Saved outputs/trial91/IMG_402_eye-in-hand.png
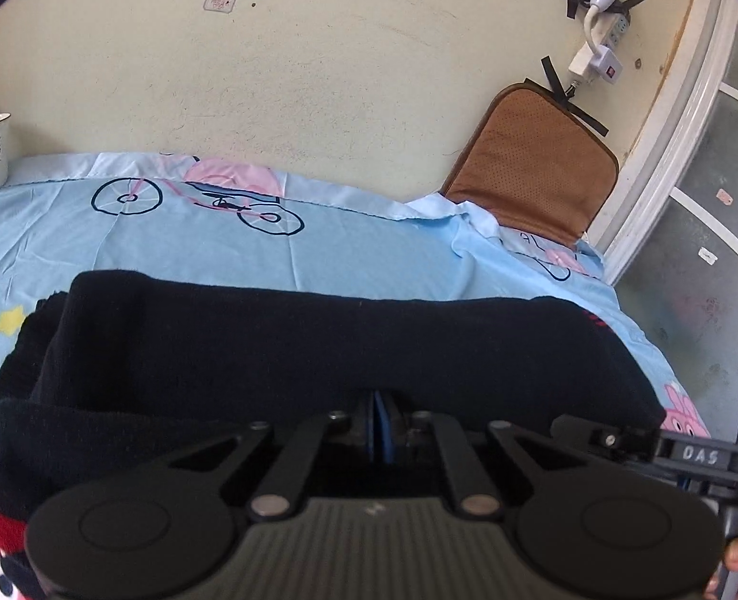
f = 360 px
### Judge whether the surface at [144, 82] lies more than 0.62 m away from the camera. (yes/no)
No

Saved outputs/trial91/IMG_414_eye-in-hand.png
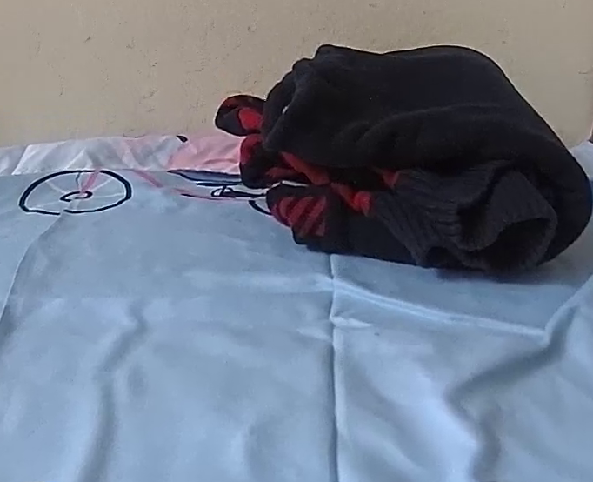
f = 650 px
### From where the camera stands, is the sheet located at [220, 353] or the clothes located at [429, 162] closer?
The sheet is nearer the lens.

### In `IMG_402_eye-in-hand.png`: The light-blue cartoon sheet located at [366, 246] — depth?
The depth is 0.348 m.

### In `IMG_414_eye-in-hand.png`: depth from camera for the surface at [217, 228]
About 0.361 m from the camera.

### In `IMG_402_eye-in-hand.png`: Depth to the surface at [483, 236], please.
Somewhere near 0.420 m.

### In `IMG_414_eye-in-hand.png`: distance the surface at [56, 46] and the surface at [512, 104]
I'd say 0.344 m.

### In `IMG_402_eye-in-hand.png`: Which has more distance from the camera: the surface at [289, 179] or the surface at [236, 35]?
I think the surface at [289, 179].

